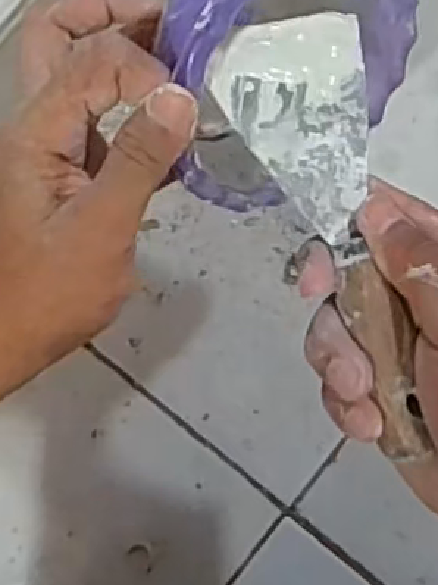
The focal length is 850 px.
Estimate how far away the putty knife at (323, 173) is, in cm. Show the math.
Opposite edges: (311, 14), (395, 463)
True size across the line of sight ≈ 17.4 cm
Apparent size = √((395 - 311)² + (463 - 14)²) = 457 px
Depth = focal length × true size / apparent size = 850 × 17.4 / 457 = 32.4 cm
